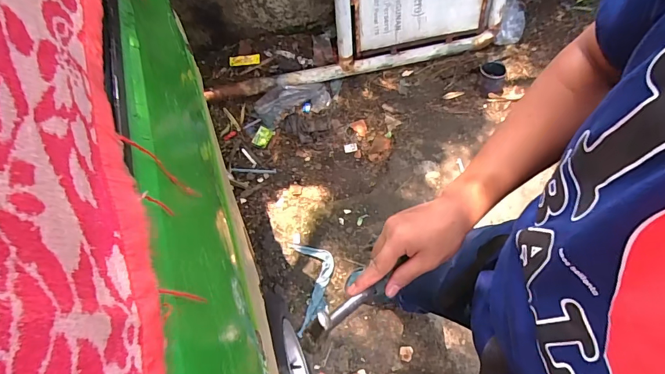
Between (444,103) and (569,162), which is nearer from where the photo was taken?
(569,162)

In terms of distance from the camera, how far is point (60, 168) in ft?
1.003

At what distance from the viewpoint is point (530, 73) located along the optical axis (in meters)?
1.570

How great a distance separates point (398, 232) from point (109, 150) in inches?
11.77

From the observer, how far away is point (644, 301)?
0.705 feet

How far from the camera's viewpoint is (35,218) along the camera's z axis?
0.255m

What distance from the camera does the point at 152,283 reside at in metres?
0.343

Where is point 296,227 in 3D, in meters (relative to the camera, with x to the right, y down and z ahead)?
(-0.121, 0.137, 1.353)

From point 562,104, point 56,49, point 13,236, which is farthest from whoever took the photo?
point 562,104

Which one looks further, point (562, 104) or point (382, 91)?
point (382, 91)

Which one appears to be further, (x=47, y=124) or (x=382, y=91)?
(x=382, y=91)

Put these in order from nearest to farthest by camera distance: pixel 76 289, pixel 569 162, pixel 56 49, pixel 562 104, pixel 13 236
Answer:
1. pixel 13 236
2. pixel 76 289
3. pixel 569 162
4. pixel 56 49
5. pixel 562 104

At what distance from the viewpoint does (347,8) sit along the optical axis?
1411mm

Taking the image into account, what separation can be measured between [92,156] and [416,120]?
4.196 feet

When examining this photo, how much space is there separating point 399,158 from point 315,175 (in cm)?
31.1

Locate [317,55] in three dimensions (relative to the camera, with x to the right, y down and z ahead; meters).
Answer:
(-0.062, -0.533, 1.612)

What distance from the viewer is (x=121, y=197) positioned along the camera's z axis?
1.184 feet

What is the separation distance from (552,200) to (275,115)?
4.323 ft

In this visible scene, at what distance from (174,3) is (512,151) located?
1401mm

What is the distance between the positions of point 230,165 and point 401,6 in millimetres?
863

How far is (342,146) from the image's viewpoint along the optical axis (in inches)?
59.35

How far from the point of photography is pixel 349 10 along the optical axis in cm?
141.3

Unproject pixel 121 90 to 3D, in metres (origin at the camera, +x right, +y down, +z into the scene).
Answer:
(-0.234, -0.107, 0.442)
